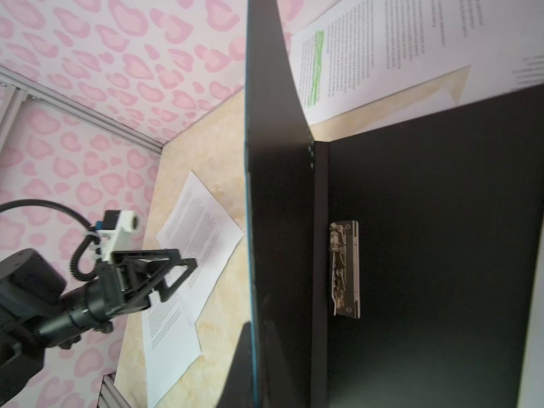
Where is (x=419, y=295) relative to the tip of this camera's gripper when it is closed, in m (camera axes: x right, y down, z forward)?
(0.132, 0.022, 0.109)

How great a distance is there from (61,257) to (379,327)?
0.818 m

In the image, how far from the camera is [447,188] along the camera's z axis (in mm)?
208

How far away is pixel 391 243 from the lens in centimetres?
22.3

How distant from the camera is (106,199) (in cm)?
72.0

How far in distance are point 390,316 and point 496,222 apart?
0.107 m

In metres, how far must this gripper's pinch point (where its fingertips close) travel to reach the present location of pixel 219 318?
0.343

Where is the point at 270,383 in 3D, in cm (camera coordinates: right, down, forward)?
(-0.1, 4.7, 6.4)

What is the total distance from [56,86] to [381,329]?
3.019 ft

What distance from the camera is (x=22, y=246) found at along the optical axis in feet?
1.840

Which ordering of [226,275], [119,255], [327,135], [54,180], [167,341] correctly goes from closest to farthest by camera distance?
1. [119,255]
2. [327,135]
3. [226,275]
4. [167,341]
5. [54,180]

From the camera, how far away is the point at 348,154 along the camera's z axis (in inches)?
10.62

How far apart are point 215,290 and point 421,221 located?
0.348m

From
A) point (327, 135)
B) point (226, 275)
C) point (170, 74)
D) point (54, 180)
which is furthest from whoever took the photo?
point (54, 180)

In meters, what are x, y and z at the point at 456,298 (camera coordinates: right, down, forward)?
(0.143, 0.069, 0.189)

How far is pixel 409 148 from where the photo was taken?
233mm

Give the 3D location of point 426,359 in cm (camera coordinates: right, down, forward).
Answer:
(12.2, 11.7, 19.2)

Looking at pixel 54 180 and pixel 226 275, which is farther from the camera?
pixel 54 180

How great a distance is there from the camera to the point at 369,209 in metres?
0.242

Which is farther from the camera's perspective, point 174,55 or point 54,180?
point 54,180

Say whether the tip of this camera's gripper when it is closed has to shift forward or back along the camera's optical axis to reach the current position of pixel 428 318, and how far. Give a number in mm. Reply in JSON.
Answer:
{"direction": "forward", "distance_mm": 103}

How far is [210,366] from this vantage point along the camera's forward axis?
0.381 m

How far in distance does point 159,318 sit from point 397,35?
0.677 m

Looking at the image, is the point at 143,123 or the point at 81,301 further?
the point at 143,123

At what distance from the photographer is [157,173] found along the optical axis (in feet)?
2.551

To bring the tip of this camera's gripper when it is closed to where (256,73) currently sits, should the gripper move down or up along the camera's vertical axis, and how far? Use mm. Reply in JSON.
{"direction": "up", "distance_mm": 96}

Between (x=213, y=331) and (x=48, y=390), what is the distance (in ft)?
1.889
